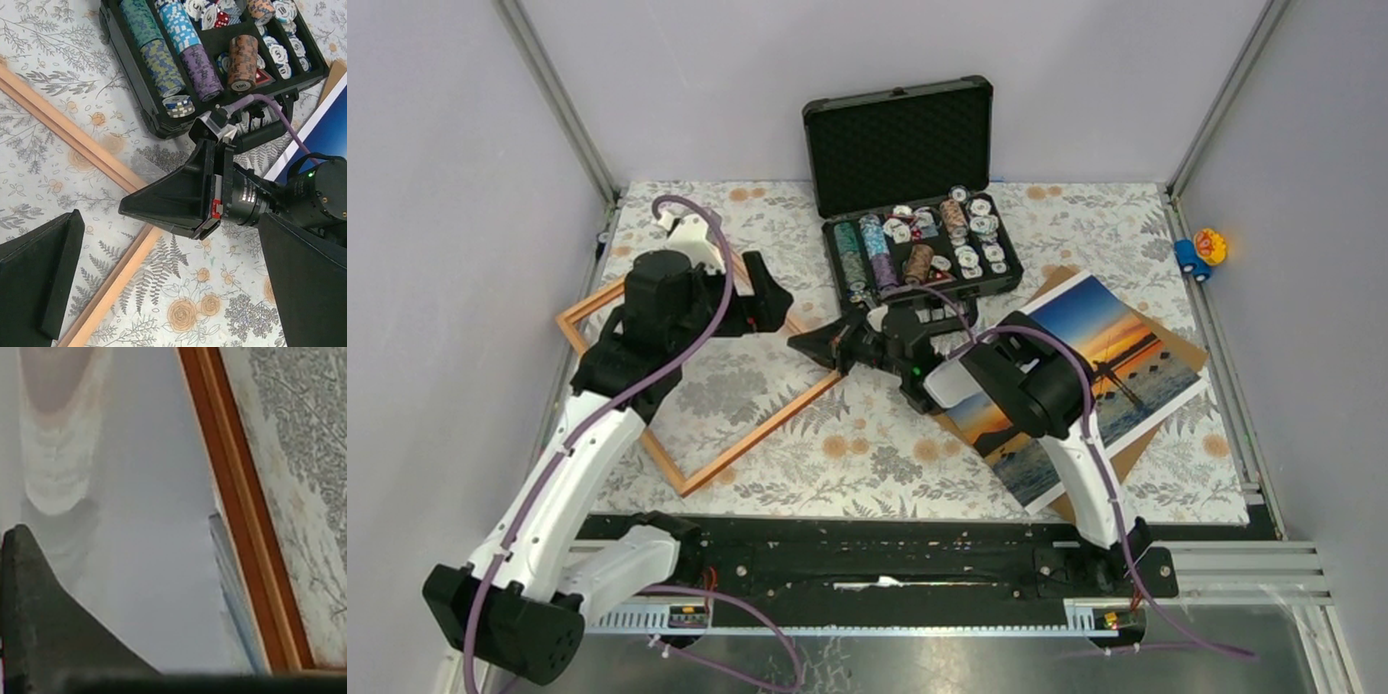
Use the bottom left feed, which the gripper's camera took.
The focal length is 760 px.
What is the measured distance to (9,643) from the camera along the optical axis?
0.283 feet

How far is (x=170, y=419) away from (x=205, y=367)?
203mm

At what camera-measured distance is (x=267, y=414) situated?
0.348m

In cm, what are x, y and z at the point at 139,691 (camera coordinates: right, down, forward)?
(-0.2, 0.7, 3.4)

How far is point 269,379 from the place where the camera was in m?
0.325

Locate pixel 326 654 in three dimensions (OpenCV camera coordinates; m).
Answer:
(0.063, 0.057, 0.357)

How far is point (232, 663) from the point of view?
769 mm

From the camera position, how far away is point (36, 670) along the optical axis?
0.077 meters

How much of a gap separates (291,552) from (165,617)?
0.375 meters

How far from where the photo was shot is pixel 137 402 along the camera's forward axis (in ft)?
2.008

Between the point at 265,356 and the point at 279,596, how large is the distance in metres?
0.133

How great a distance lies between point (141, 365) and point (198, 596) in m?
0.237

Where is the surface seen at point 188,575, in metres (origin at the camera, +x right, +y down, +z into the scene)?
(0.010, 0.049, 0.716)

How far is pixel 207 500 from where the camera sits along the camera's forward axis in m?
0.678

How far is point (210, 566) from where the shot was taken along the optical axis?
715mm

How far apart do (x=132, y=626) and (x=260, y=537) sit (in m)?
0.350

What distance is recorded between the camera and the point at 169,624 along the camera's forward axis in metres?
0.739
